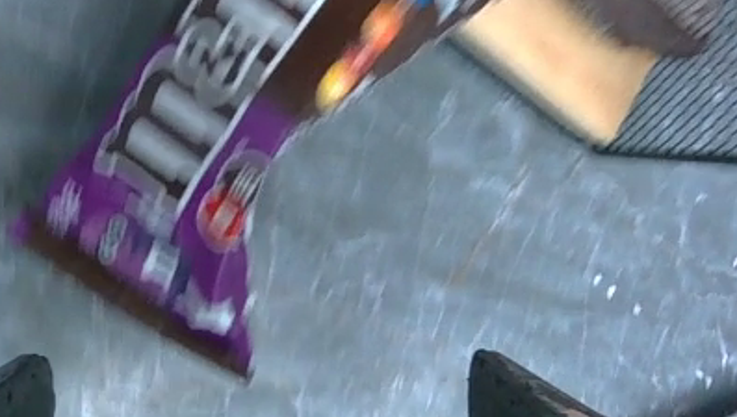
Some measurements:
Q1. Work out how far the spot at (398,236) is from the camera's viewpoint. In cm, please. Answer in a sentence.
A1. The spot at (398,236) lies at roughly 22.3 cm from the camera.

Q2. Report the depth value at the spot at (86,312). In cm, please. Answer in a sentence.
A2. Looking through the camera, the spot at (86,312) is about 18.3 cm away.

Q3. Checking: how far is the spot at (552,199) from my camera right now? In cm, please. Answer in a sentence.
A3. Relative to the camera, the spot at (552,199) sits at a depth of 24.7 cm.

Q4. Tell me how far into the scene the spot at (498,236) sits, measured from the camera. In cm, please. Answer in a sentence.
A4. Along the camera's viewing axis, the spot at (498,236) is 23.9 cm out.

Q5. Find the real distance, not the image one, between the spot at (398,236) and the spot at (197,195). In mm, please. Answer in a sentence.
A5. The spot at (398,236) and the spot at (197,195) are 72 mm apart.

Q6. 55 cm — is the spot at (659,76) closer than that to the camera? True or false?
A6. true

